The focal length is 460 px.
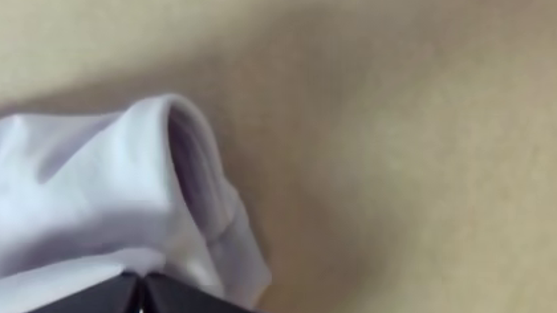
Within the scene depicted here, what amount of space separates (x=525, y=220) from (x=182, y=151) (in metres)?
0.138

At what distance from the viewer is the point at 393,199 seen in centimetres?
16.0

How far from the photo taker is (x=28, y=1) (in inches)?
5.55

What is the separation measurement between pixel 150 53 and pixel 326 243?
90mm

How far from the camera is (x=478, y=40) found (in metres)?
0.154

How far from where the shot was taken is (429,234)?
16.2cm

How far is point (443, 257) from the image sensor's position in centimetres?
16.4

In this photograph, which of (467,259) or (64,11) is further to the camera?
(467,259)

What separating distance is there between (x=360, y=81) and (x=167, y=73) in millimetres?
65

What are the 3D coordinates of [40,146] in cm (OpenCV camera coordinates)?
(-7.8, -0.4, 13.6)

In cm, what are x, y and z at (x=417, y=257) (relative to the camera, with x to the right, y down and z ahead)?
(5.4, 3.7, 16.3)

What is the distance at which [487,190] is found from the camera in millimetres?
162

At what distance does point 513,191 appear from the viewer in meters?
0.163

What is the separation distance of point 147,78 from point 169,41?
0.048ft

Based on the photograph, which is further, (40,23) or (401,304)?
(401,304)

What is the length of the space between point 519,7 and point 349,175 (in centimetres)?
9.6

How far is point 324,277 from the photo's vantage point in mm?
162

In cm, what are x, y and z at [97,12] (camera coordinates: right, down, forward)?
(-6.1, -5.1, 14.4)

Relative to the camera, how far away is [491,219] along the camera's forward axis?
16.4 cm

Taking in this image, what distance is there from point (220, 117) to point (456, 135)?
86 mm

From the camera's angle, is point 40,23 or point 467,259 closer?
point 40,23
